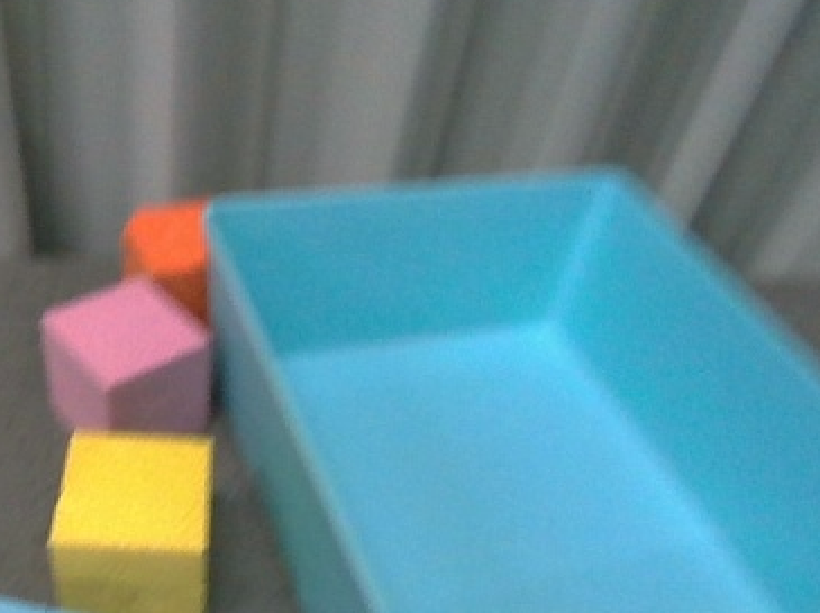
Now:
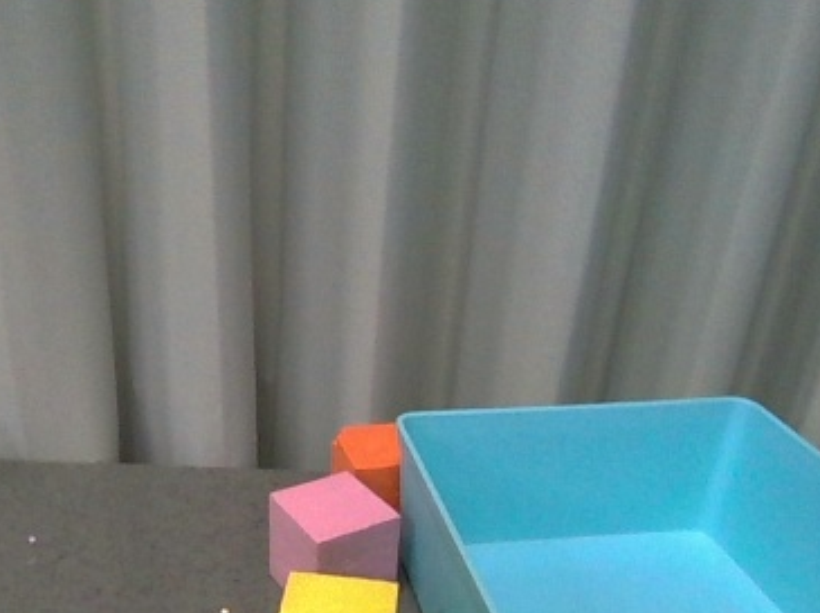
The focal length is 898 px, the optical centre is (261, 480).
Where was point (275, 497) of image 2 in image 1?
[49, 321]
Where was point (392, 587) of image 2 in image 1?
[201, 447]
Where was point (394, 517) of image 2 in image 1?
[201, 343]
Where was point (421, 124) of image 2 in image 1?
out of view
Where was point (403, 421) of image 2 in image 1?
[208, 215]
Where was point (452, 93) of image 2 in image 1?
out of view
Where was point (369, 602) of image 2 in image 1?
[174, 477]
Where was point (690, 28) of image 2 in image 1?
out of view
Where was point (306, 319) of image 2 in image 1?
[77, 55]
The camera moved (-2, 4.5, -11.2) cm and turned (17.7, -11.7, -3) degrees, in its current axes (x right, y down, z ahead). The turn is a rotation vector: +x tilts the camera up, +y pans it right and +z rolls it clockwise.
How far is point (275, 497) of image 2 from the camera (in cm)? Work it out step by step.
In image 1: (49, 321)
Lens distortion: small
Without the rotation = (49, 321) rotated by (-17.7, 11.7, 3) degrees = (239, 596)
Disparity in y = 596 − 497 = 99 px
Pixels from centre = 596 − 480 = 116 px
Depth = (focal length × move down − pixels from centre × move ahead) ÷ disparity = (898 × 4.5 − 116 × (-11.2)) ÷ 99 = (4041 − (-1299.2)) ÷ 99 = 5340.2 ÷ 99 = 53.9 cm
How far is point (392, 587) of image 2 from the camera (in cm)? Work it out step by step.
In image 1: (201, 447)
Lens distortion: small
Without the rotation = (201, 447) rotated by (-17.7, 11.7, 3) degrees = (382, 734)
Disparity in y = 734 − 587 = 147 px
Pixels from centre = 734 − 480 = 254 px
Depth = (focal length × move down − pixels from centre × move ahead) ÷ disparity = (898 × 4.5 − 254 × (-11.2)) ÷ 147 = (4041 − (-2844.8)) ÷ 147 = 6885.8 ÷ 147 = 46.8 cm
